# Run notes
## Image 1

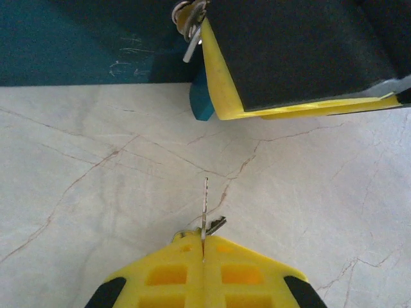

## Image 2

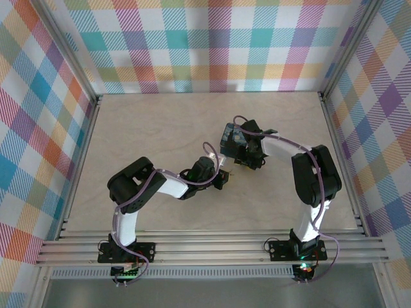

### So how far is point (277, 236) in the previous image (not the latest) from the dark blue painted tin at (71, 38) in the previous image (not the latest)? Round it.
12 centimetres

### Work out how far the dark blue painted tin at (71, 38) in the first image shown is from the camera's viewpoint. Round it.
9 centimetres

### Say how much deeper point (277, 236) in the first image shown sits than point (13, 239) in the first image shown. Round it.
4 centimetres

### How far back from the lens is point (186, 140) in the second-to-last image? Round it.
13 centimetres

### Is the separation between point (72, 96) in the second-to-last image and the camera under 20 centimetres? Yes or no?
yes

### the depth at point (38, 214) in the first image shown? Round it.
9 centimetres

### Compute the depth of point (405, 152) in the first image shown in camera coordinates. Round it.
22 centimetres

